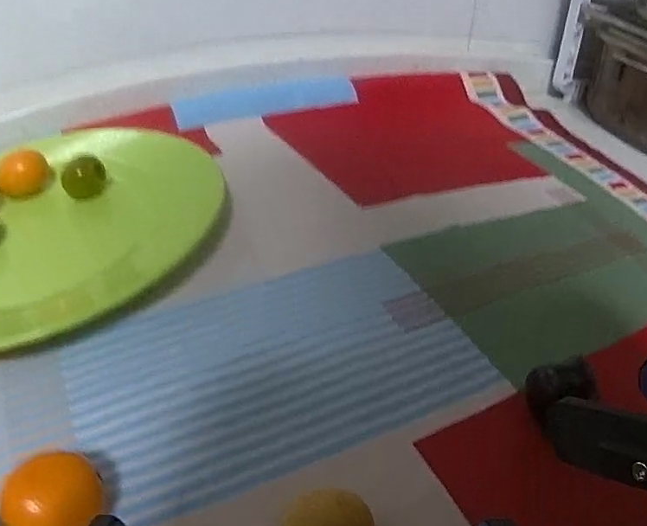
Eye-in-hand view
(1) Judge whether the patterned cloth at x=445, y=160 lies more than 55 cm away from the camera. (yes/no)
Solution: no
(2) Where along the depth axis is the point at x=370, y=176, counting from the camera?
Solution: 34.9 cm
(3) Out of the point at x=384, y=82 and the point at x=6, y=60, which is closer in?
Solution: the point at x=6, y=60
